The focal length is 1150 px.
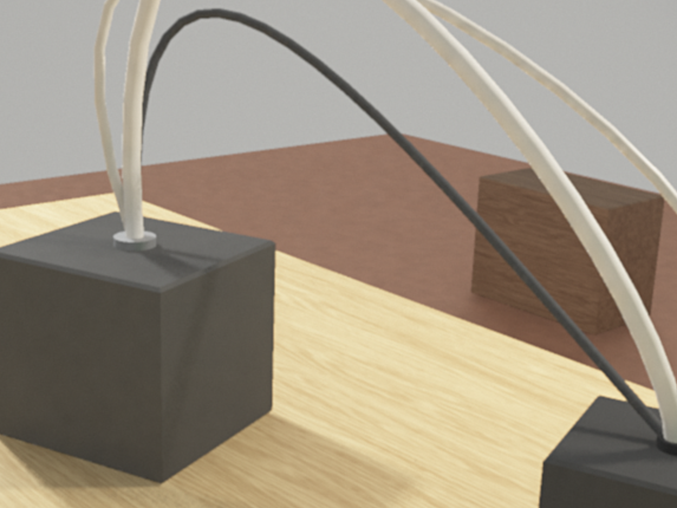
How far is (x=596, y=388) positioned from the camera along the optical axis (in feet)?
2.466

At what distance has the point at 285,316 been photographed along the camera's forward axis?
0.865m

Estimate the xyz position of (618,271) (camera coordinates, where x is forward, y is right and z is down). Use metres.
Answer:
(0.498, 0.122, 0.007)

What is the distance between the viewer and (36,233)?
105.6cm

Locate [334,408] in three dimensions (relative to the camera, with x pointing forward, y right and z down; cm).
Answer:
(70.7, -0.2, 9.5)

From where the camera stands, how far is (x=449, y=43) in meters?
0.508

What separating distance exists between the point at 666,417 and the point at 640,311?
0.169ft

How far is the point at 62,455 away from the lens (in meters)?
0.635

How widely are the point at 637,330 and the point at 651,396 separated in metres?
0.259

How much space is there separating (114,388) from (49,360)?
4.4 centimetres

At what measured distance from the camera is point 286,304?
89.1 centimetres

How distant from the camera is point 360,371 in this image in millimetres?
765

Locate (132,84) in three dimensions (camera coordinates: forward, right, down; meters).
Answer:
(0.614, -0.109, -0.090)

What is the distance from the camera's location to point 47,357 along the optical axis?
0.622m

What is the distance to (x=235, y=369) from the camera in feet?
2.133

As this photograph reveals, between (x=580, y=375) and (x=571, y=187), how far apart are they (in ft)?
0.988
